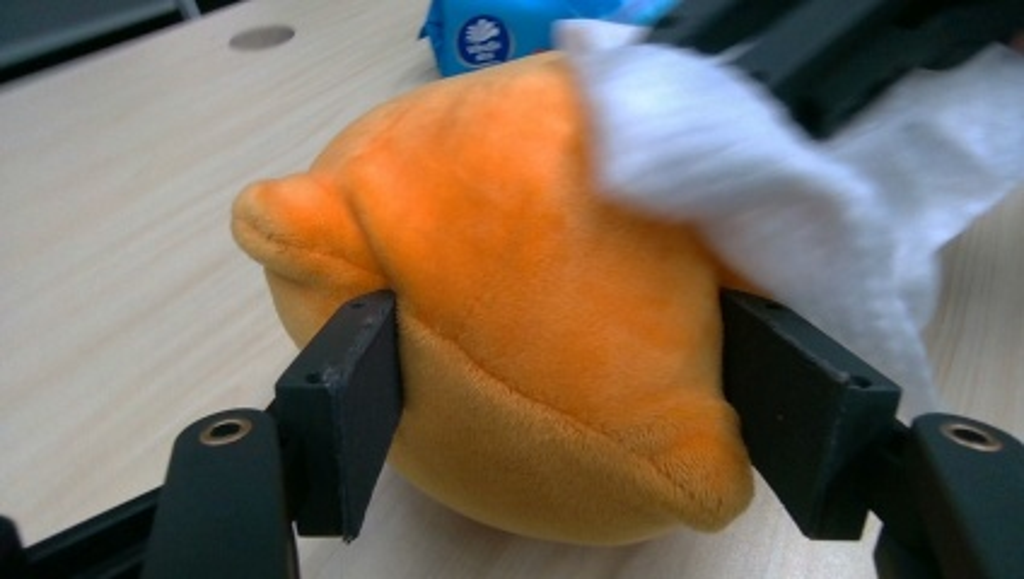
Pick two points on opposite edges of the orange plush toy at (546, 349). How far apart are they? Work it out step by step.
True span ≈ 9.0 cm
Edges: (365, 116), (683, 525)
Span in the image = √((683 - 365)² + (525 - 116)²) = 518 px
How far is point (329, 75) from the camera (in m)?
0.354
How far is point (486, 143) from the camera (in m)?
0.093
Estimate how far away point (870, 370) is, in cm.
6.6
